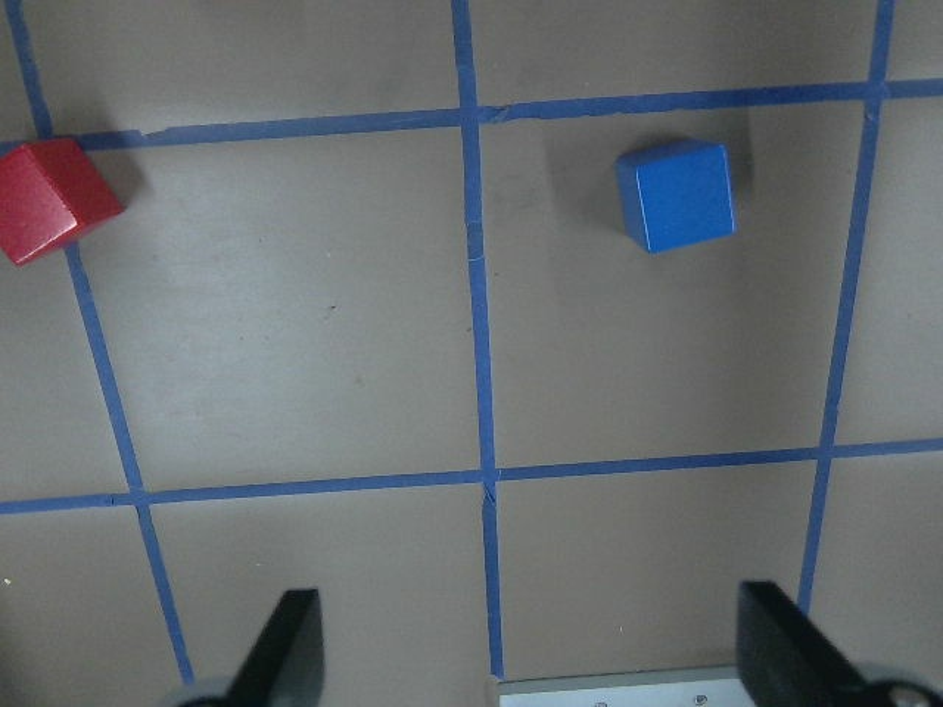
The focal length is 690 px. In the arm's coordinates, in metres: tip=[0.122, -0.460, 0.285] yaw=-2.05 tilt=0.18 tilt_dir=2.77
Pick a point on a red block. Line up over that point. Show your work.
Red block: pixel (56, 198)
Where the gripper would land: (483, 313)
Error right in the picture ≈ -0.227 m
Error up in the picture ≈ 0.081 m
Picture right, in the arm's axes = (cos(yaw), sin(yaw)) = (cos(-2.05), sin(-2.05)) = (-0.461, -0.887)
Picture up, in the arm's axes = (-sin(yaw), cos(yaw)) = (0.887, -0.461)
Move = error right × picture right + error up × picture up = -0.227 × (-0.461, -0.887) + 0.081 × (0.887, -0.461) = (0.176, 0.164) m
Target = tip + move = (0.122, -0.460) + (0.176, 0.164) = (0.298, -0.296) m
Length of the move = √(0.176² + 0.164²) = 0.241 m
Lined up to begin with (within 0.02 m)? 0.241 ≥ 0.02, so no
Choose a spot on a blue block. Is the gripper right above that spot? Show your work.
Blue block: pixel (672, 184)
Where the gripper would land: (483, 313)
Error right in the picture ≈ 0.099 m
Error up in the picture ≈ 0.081 m
Picture right, in the arm's axes = (cos(yaw), sin(yaw)) = (cos(-2.05), sin(-2.05)) = (-0.461, -0.887)
Picture up, in the arm's axes = (-sin(yaw), cos(yaw)) = (0.887, -0.461)
Move = error right × picture right + error up × picture up = 0.099 × (-0.461, -0.887) + 0.081 × (0.887, -0.461) = (0.026, -0.125) m
Target = tip + move = (0.122, -0.460) + (0.026, -0.125) = (0.148, -0.585) m
Length of the move = √(0.026² + (-0.125)²) = 0.128 m
Lined up (within 0.02 m)? 0.128 ≥ 0.02, so no
